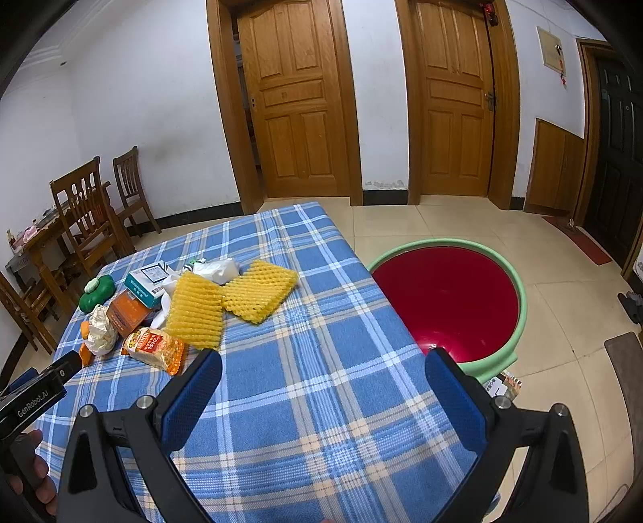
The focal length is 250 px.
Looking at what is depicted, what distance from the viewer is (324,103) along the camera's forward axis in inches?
61.10

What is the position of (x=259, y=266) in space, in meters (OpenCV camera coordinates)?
(-0.081, -0.016, 0.311)

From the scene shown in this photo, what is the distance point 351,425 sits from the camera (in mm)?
160

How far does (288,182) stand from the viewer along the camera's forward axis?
2.08 metres

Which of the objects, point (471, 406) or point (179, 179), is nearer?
point (471, 406)

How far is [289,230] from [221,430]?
0.33m

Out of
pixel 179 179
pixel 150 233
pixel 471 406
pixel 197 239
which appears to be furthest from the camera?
pixel 150 233

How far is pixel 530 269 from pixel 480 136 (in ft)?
4.22

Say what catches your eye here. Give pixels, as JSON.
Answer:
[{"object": "foam nets", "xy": [229, 300]}]

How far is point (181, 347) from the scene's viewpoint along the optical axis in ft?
0.74

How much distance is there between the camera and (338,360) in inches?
8.26

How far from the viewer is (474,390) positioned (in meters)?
0.07

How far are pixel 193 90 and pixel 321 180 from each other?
1.36 m

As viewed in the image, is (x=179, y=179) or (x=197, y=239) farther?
(x=179, y=179)

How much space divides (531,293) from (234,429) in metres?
1.37

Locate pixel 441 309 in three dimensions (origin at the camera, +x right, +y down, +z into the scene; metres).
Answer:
(0.238, 0.059, 0.452)

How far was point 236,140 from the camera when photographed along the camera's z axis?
158.8cm

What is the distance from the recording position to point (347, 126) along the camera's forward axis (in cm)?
147.7
